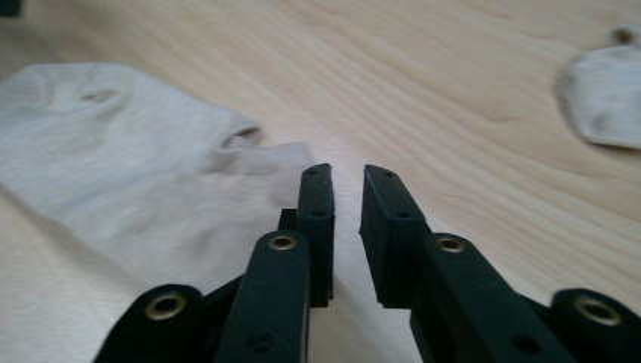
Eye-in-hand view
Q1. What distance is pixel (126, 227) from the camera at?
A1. approximately 12 centimetres

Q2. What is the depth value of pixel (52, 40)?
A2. approximately 19 centimetres

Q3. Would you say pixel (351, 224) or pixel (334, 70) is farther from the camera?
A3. pixel (334, 70)

